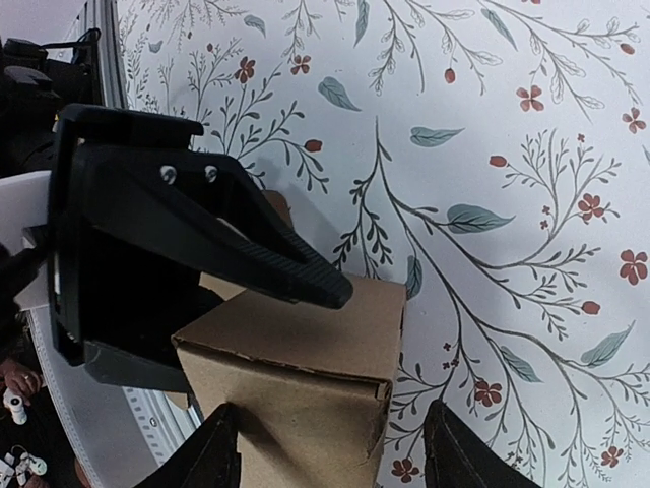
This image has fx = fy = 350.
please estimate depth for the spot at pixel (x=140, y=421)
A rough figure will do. Around 31 centimeters.
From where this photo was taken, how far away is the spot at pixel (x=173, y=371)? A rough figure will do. Around 10 centimeters.
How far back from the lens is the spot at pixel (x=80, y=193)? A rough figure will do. Around 9 centimeters.
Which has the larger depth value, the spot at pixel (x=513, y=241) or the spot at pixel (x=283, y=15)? The spot at pixel (x=283, y=15).
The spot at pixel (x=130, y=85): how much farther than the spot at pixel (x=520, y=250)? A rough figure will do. Around 14 centimeters.
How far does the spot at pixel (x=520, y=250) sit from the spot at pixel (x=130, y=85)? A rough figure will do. Around 36 centimeters.
